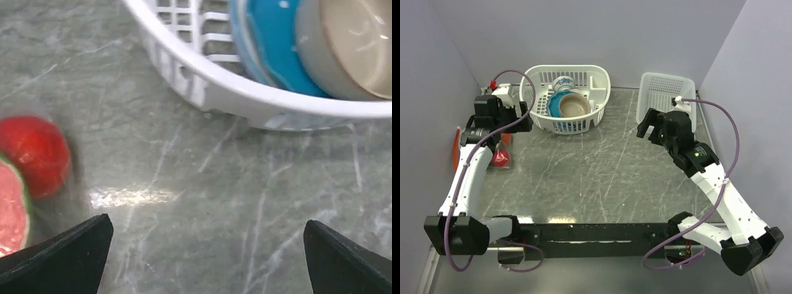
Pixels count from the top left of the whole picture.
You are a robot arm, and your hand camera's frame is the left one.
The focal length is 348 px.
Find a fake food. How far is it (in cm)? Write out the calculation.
Pixel: (28, 152)
Edges: (10, 117), (62, 184)
Apparent size = sqrt((62 - 10)^2 + (184 - 117)^2) = 85 px
Real size: about 7.5 cm
Depth = focal length * real size / apparent size = 348 * 7.5 / 85 = 30.7 cm
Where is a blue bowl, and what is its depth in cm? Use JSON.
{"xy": [270, 32], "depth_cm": 32.4}
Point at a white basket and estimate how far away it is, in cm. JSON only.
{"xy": [291, 103], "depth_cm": 24.7}
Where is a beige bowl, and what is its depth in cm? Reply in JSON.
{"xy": [372, 27], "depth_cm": 36.4}
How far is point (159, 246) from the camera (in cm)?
37.7
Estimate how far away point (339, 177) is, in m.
0.418
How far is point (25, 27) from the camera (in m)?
0.381
